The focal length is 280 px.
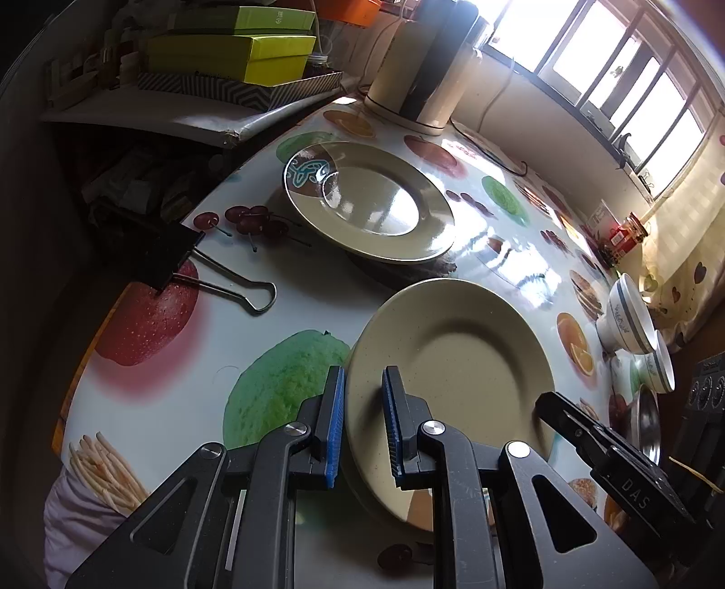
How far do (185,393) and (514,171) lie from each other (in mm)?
611

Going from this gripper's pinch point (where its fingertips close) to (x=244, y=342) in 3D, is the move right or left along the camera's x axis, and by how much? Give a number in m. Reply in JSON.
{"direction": "left", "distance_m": 0.062}

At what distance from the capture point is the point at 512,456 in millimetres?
62

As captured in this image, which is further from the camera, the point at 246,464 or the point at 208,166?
the point at 208,166

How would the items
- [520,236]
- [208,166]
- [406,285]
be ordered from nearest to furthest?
[406,285] < [520,236] < [208,166]

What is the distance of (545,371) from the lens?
16.0 centimetres

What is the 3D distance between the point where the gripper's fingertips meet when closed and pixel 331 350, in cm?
2.9

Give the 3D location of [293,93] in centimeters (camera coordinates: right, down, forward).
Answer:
(-9.3, -29.4, 29.8)

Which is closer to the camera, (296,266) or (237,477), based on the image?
(237,477)

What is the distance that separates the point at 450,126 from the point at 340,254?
476 mm

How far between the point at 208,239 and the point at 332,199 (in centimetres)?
9.7

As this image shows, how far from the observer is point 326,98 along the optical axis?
39.1 cm

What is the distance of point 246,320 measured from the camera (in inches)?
5.72

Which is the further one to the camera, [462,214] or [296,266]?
[462,214]

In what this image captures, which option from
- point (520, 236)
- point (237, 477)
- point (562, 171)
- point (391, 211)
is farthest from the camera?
point (562, 171)

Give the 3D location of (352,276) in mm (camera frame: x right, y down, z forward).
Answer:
(-5, -18, 183)

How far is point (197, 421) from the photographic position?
110mm

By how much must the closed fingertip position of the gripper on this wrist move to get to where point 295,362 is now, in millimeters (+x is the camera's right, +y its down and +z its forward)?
(-34, -4, 12)

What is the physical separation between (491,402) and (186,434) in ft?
0.558

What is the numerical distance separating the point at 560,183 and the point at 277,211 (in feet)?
2.493

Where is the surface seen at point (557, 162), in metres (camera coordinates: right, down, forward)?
(0.518, -0.374, 0.528)

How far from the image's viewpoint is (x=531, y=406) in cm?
15.0

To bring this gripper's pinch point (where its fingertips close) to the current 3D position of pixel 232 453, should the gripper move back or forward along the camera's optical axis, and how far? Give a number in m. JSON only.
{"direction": "back", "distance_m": 0.061}

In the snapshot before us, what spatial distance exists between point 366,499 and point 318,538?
35 millimetres

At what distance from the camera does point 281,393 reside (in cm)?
13.2

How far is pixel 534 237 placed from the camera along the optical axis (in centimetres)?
31.6

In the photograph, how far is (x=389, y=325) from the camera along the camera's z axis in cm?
14.0
